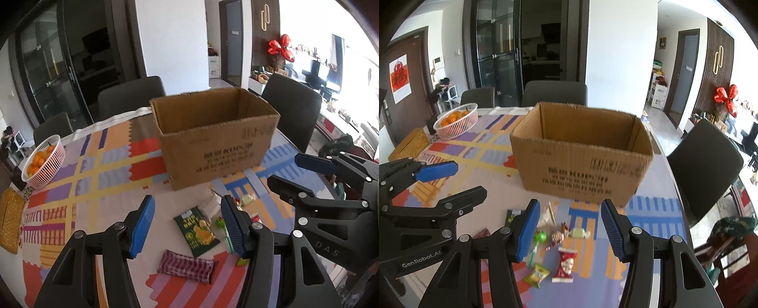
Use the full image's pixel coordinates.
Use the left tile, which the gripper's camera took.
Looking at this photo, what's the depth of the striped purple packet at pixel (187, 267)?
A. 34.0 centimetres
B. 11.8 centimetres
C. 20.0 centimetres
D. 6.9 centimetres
C
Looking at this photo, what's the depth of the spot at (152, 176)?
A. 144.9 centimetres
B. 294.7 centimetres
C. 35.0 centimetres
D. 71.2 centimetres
C
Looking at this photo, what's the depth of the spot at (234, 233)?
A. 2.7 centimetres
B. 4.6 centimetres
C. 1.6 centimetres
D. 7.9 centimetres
D
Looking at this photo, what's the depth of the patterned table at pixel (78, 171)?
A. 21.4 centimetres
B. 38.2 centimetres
B
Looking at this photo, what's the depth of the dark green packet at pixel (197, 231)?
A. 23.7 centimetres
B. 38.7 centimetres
A
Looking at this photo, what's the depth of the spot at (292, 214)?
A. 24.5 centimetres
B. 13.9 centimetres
A
